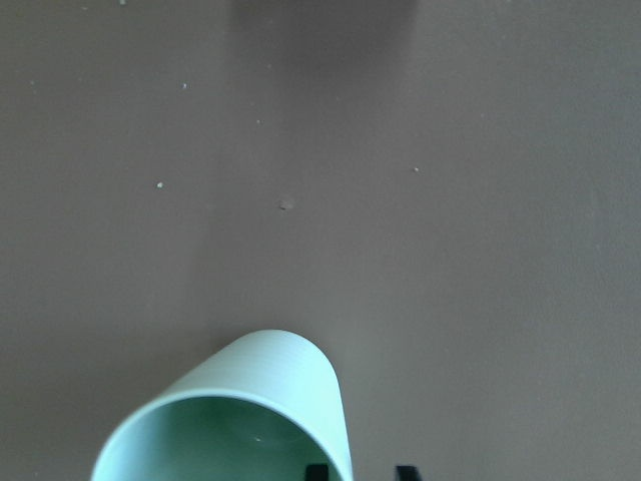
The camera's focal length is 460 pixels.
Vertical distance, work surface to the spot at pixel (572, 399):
0.000 metres
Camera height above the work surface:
0.197 metres
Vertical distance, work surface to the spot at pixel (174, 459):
0.042 metres
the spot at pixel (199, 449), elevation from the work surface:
0.028 metres
